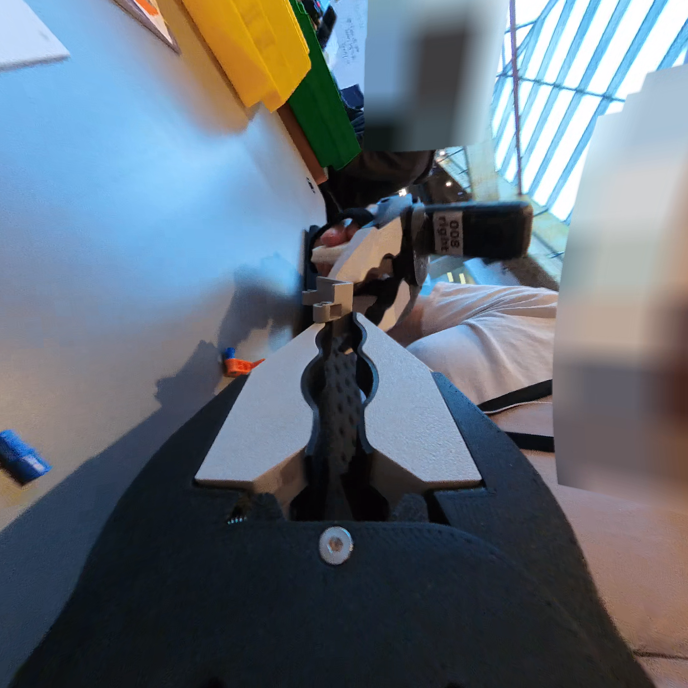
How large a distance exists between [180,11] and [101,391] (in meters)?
0.433

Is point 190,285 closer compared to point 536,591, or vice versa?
point 536,591

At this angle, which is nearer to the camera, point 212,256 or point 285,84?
point 212,256

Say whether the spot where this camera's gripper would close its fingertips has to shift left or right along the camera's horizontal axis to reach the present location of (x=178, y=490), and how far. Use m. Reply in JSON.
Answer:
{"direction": "left", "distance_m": 0.035}

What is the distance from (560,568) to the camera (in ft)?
0.165

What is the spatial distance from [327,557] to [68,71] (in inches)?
9.51

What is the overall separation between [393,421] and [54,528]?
0.335 ft

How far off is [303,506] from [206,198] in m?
0.232

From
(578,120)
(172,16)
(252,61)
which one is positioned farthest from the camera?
(578,120)

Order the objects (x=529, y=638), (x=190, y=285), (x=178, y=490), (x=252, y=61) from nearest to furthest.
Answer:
(x=529, y=638), (x=178, y=490), (x=190, y=285), (x=252, y=61)

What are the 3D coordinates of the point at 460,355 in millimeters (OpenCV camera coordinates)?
(136, 13, 337)

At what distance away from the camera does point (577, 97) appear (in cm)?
479.1

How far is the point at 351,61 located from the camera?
9.141 ft

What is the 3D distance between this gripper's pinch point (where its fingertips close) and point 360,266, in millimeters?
46

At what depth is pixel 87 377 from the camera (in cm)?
10.5

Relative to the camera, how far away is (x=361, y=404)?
0.310 m

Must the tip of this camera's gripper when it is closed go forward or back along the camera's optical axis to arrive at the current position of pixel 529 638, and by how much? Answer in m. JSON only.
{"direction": "back", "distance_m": 0.112}

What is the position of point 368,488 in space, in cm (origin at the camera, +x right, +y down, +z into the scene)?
(2.1, 12.1, 24.1)

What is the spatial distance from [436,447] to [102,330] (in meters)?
0.131

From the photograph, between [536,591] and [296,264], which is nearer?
[536,591]

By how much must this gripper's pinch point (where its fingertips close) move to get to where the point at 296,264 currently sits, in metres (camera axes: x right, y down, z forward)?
(-0.057, -0.083, 0.200)

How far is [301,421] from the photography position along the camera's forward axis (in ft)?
0.257

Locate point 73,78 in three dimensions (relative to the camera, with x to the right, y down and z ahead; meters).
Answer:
(-0.138, -0.136, 0.147)

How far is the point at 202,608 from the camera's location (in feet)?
0.142

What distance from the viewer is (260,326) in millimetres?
225

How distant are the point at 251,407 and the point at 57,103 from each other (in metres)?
0.176

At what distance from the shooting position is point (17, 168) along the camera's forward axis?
0.108 m
